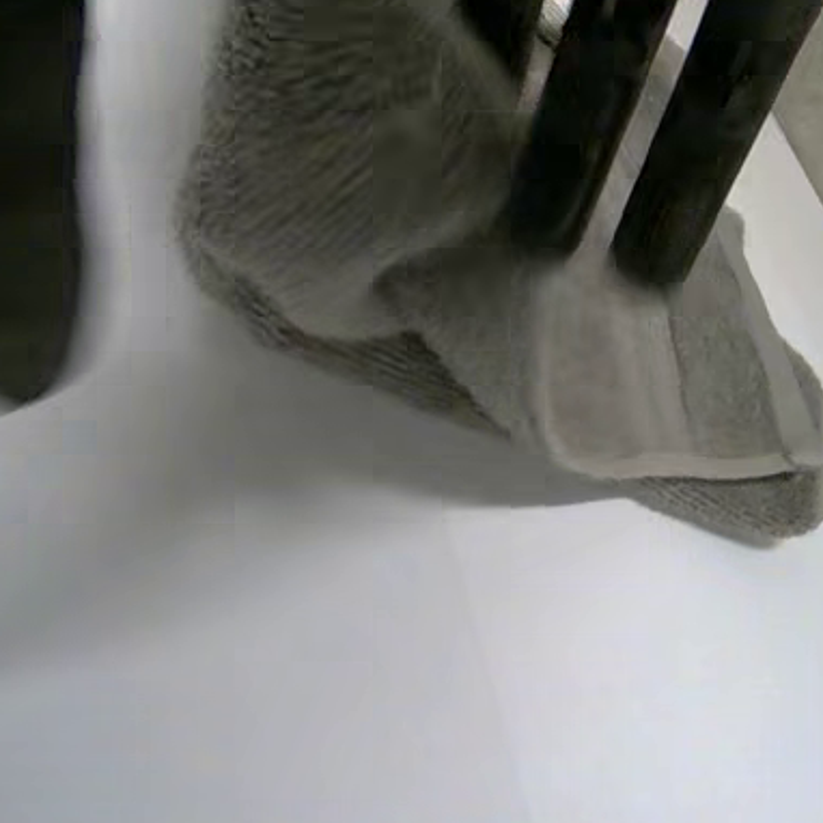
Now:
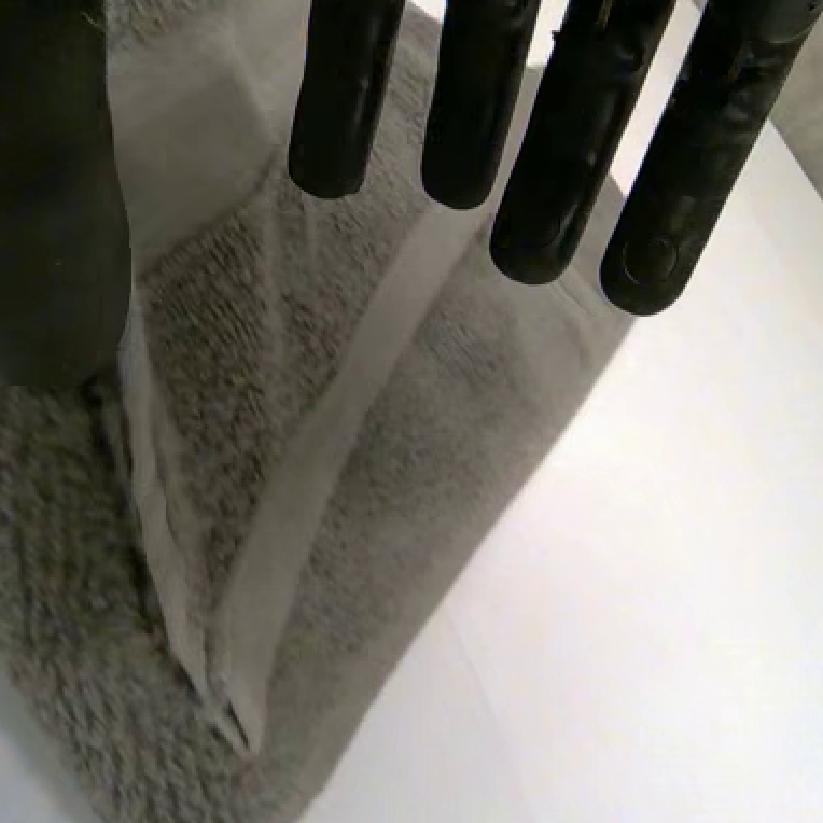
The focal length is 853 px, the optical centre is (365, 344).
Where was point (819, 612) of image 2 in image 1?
out of view
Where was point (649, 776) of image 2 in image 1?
out of view
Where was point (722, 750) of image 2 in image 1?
out of view
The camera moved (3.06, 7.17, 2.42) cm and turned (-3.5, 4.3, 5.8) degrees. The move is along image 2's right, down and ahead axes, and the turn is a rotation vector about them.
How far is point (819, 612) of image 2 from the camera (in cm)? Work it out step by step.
Same point in image 1: out of view, so can't triangulate
Depth by eye ~ 34.0 cm
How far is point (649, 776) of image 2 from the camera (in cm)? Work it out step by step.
Same point in image 1: out of view, so can't triangulate
Depth by eye ~ 23.8 cm
